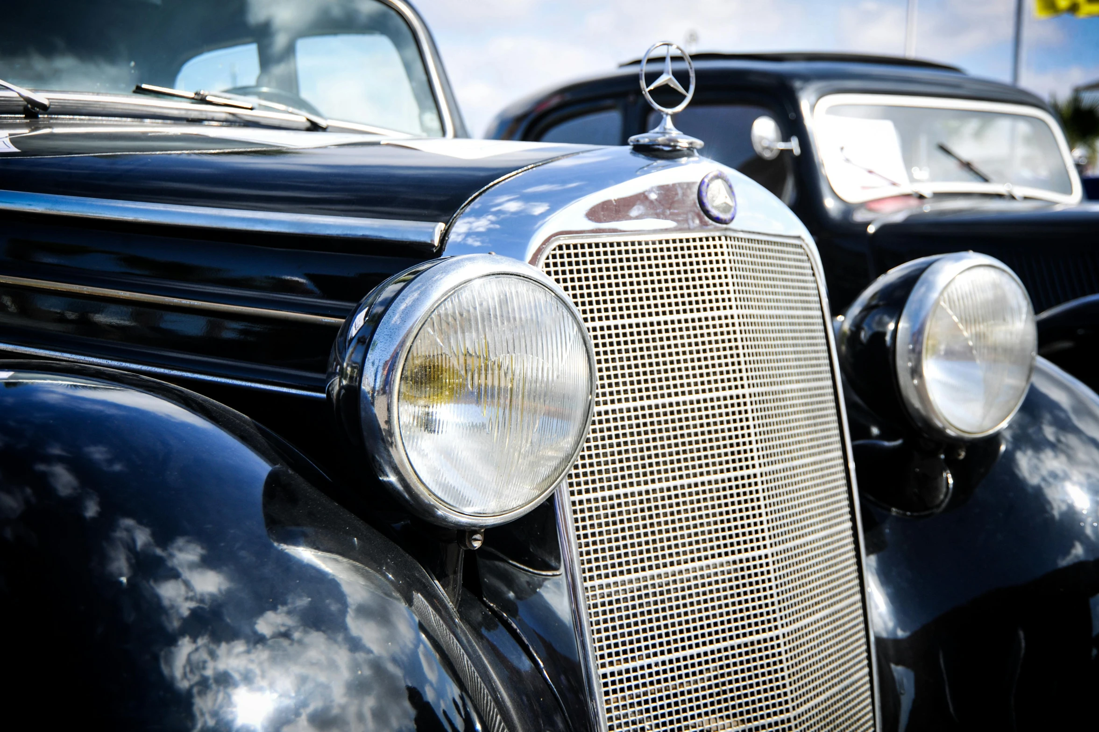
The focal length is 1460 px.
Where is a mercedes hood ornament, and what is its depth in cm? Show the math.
Pixel: (666, 125)
Endpoints: (666, 41), (666, 151)
Span in pixels = 151 - 41 = 110 px
Physical span ~ 9.7 cm
Depth = focal length * physical span / span in pixels = 1460 * 9.7 / 110 = 128.7 cm
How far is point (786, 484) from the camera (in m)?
1.29
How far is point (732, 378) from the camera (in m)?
1.26
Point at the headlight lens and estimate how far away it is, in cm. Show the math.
Pixel: (467, 386)
Endpoints: (434, 263), (502, 522)
Span in pixels = sqrt((502 - 434)**2 + (522 - 263)**2) = 268 px
Physical span ~ 20.5 cm
Depth = focal length * physical span / span in pixels = 1460 * 20.5 / 268 = 111.7 cm
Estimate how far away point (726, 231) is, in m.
1.27
